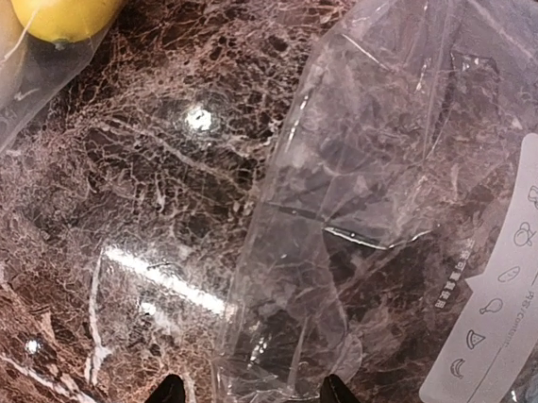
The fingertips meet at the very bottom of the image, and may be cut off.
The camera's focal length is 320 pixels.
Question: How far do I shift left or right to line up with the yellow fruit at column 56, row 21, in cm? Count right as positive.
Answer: -7.0

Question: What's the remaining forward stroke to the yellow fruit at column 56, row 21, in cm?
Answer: 4.4

